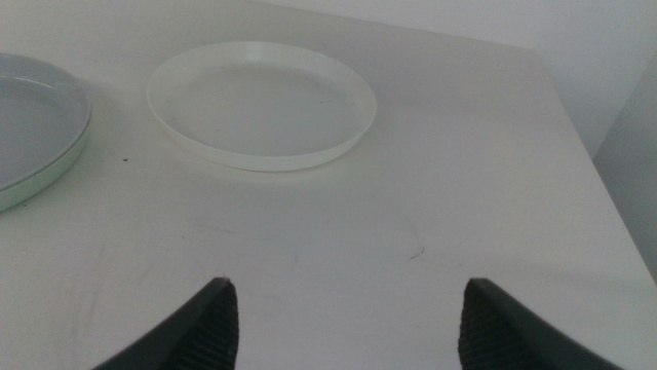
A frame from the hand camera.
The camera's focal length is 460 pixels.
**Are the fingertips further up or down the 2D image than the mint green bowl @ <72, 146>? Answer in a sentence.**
In the 2D image, the fingertips appear further down.

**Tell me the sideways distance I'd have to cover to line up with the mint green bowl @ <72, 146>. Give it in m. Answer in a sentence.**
The off-center distance of the mint green bowl @ <72, 146> from the gripper centerline is 0.181 m to the left.

